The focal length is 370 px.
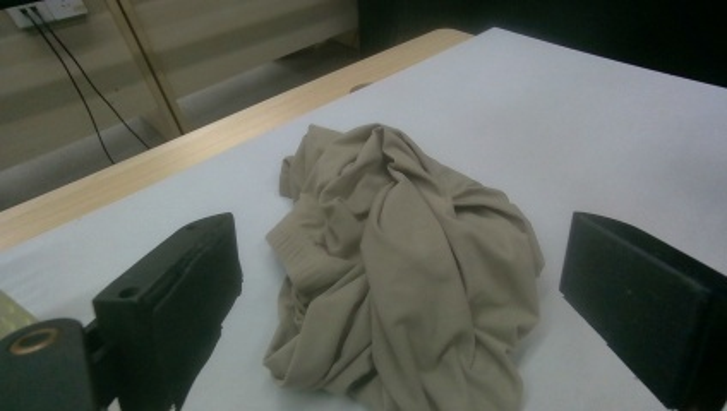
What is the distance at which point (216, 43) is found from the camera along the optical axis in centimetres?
138.9

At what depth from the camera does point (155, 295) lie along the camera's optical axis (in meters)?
0.062

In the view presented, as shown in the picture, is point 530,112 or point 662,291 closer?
point 662,291

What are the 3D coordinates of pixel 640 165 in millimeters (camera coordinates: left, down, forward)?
(-251, -37, 334)

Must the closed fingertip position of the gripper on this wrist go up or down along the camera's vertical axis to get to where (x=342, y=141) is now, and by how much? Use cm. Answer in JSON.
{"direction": "up", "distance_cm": 5.6}

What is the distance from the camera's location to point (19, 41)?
3.340ft

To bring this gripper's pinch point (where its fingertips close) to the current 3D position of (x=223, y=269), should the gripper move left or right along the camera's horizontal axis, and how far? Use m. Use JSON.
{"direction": "left", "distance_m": 0.041}

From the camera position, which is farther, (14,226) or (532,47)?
(532,47)

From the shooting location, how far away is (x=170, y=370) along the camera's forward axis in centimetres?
6.4

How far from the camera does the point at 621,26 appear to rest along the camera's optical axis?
634 millimetres

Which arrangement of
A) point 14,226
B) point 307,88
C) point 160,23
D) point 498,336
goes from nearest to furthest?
1. point 498,336
2. point 14,226
3. point 307,88
4. point 160,23

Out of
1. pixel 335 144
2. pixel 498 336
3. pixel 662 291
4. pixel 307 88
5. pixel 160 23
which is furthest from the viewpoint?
pixel 160 23

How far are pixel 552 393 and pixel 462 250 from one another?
0.093 m

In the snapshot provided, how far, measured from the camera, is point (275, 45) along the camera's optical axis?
1.542 metres

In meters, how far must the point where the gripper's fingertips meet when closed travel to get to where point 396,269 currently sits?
0.086

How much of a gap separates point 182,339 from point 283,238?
0.197 meters

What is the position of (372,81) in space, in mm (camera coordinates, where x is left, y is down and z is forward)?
(-13, -174, 519)

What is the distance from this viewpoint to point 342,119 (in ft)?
1.371

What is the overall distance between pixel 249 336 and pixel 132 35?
134.2 centimetres

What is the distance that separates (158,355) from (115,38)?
4.774ft

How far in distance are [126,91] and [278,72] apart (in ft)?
2.407

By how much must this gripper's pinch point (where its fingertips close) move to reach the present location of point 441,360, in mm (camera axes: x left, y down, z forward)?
(-30, 72, 78)

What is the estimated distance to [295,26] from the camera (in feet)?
5.108

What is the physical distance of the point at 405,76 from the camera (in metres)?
0.482

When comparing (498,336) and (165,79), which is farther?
(165,79)

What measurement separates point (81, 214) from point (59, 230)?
0.042m

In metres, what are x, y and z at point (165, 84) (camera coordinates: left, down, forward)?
(0.717, -0.439, 1.338)
